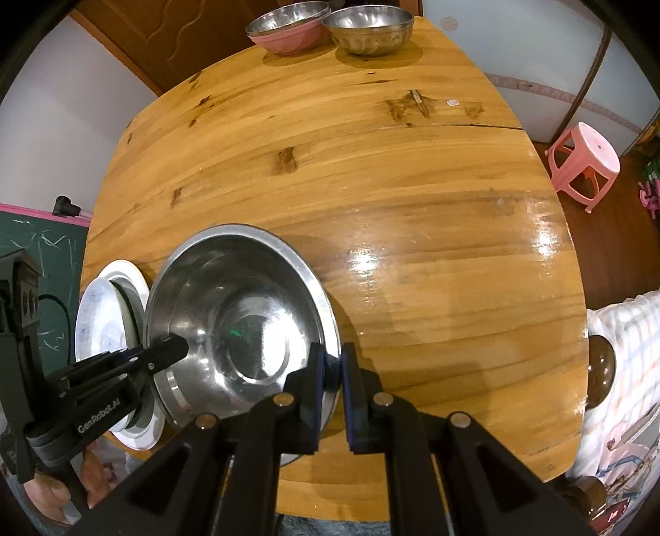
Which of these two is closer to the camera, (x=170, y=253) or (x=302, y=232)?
(x=302, y=232)

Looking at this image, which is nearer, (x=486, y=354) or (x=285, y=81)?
(x=486, y=354)

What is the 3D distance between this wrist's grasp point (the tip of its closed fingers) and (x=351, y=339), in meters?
0.038

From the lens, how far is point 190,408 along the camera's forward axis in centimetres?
14.7

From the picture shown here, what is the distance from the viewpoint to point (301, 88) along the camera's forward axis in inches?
8.79

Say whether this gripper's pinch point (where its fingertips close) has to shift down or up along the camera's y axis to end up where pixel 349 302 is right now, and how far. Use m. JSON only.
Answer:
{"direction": "up", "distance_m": 0.024}

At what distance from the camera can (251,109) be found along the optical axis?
0.768 ft

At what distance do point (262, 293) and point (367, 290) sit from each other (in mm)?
71

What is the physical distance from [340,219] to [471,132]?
0.147 meters

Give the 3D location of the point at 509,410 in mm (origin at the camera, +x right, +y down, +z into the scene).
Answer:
(127, 90, 129)

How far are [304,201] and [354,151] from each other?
0.200ft

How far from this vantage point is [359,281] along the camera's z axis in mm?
171

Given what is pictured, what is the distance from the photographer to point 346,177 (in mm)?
187

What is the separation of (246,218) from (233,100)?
19.9 cm

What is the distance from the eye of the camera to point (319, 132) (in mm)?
203

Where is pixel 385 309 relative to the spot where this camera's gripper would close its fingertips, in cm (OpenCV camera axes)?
(3.5, -2.0, 3.4)

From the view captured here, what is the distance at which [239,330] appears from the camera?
0.566ft

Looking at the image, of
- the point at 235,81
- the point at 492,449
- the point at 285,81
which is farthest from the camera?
the point at 235,81

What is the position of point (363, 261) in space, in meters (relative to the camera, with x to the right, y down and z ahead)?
(0.022, -0.016, 0.172)

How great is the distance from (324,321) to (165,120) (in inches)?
17.43

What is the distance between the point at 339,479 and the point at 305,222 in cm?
19.8

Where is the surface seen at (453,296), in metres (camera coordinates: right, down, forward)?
(0.082, 0.008, 0.154)

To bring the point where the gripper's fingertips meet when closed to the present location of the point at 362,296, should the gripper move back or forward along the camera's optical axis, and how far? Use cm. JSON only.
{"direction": "forward", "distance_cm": 3.9}

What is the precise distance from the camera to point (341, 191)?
186mm

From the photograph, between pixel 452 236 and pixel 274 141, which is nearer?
pixel 452 236

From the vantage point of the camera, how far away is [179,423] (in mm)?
131

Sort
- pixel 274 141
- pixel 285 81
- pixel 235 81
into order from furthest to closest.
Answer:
pixel 235 81, pixel 285 81, pixel 274 141
